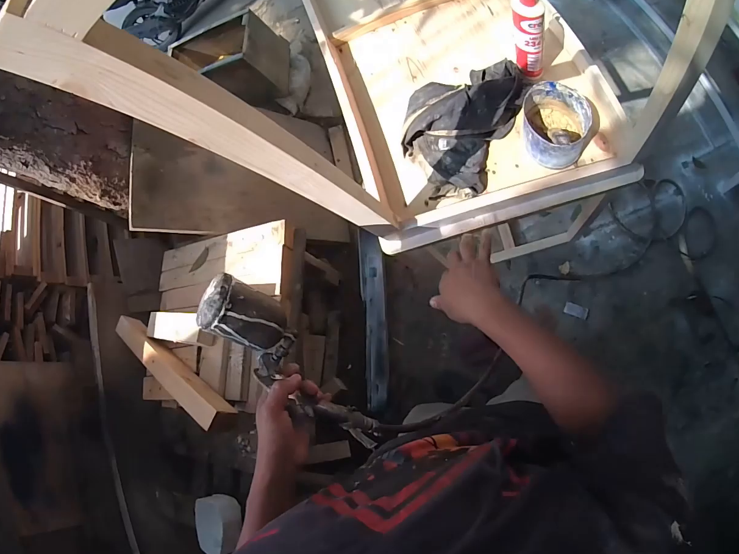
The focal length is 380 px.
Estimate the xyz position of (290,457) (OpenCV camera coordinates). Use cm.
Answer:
(-9.1, 22.6, 42.2)

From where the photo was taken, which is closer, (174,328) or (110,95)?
(110,95)

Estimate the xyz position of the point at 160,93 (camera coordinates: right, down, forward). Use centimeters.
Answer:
(-13.4, -12.8, 20.3)

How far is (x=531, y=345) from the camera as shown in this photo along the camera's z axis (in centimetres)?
43.5

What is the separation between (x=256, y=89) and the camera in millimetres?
1375

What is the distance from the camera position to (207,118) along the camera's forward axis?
249 millimetres

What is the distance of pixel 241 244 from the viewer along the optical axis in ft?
3.719

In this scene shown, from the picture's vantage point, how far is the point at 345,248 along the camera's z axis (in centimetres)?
158.4

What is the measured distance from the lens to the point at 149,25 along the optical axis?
1.923 m

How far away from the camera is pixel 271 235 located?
43.16 inches

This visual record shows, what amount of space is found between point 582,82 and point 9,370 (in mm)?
1747

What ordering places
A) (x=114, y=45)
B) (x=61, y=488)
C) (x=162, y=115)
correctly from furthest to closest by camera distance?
(x=61, y=488)
(x=162, y=115)
(x=114, y=45)

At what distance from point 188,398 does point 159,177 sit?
27.93 inches

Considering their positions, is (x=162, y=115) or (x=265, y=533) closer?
(x=162, y=115)

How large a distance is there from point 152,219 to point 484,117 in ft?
2.983

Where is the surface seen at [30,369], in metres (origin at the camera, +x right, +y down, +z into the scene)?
(-1.107, 0.309, 0.833)

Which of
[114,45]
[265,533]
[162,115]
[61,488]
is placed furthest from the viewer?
[61,488]

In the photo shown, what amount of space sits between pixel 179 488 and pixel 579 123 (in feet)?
5.077

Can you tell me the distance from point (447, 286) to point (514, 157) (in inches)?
13.36

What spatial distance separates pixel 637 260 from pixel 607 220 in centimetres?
20.9

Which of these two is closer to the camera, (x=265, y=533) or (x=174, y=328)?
(x=265, y=533)

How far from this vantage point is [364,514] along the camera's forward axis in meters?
0.248

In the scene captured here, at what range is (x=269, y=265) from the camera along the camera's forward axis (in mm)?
1052
